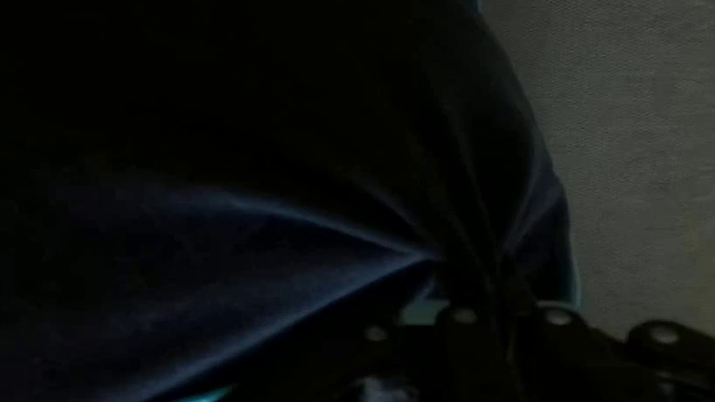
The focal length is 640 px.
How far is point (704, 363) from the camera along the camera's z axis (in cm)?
11.1

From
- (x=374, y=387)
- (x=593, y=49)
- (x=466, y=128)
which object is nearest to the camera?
(x=374, y=387)

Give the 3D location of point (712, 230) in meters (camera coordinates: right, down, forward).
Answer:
(0.350, 0.030, 0.632)

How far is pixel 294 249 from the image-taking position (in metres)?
0.138

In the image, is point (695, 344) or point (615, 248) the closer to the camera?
point (695, 344)

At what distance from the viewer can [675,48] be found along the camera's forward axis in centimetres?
57.1

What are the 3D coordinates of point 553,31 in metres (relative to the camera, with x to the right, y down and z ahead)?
(0.178, -0.154, 0.589)

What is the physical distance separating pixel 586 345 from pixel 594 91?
0.523 m

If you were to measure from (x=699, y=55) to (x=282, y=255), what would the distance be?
55.9 cm

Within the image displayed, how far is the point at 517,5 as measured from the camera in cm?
59.6

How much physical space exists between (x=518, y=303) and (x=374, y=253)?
0.032 meters

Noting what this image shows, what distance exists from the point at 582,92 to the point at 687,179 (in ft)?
0.424

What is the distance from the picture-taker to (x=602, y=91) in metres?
0.588

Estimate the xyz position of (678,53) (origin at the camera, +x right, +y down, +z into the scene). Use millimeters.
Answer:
(284, -130, 572)

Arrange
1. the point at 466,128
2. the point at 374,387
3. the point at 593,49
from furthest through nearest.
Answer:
the point at 593,49, the point at 466,128, the point at 374,387

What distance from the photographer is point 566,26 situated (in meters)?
0.584

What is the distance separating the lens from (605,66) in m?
0.582

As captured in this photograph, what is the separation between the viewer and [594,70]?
0.586 metres

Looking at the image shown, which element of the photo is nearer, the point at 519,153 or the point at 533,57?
the point at 519,153

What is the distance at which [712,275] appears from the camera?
64.6cm

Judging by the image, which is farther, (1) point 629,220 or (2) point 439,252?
(1) point 629,220

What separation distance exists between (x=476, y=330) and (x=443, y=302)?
26mm
